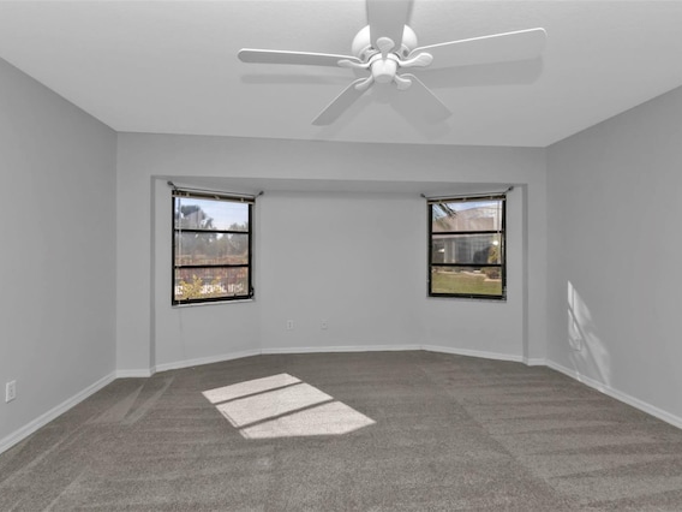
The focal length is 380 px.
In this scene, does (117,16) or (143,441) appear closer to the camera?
(117,16)

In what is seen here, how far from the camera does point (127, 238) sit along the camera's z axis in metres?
3.92

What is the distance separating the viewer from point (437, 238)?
502cm

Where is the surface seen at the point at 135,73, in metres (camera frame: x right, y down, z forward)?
(-1.39, -1.23, 2.63)

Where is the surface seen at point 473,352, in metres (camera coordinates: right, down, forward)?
(1.64, 1.19, 4.72)

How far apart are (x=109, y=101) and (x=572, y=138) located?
4266mm

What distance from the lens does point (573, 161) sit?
12.7 feet

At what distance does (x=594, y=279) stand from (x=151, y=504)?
12.7 ft

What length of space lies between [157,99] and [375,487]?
3.11 m

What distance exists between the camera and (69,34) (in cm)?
217

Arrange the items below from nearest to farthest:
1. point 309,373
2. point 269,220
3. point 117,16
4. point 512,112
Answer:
point 117,16 < point 512,112 < point 309,373 < point 269,220

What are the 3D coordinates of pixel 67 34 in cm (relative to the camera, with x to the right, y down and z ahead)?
(-152, -123, 217)

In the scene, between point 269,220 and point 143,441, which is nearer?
point 143,441

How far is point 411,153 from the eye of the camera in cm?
424

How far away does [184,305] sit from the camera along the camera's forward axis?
4327 millimetres

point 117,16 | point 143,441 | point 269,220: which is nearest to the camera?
point 117,16

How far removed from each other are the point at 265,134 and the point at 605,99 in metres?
2.96

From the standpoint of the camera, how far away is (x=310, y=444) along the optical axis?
2547mm

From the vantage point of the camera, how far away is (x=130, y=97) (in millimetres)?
3026

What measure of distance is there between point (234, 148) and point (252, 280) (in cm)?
167

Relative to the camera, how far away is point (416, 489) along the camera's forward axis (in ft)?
6.74

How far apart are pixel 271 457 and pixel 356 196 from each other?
336 centimetres
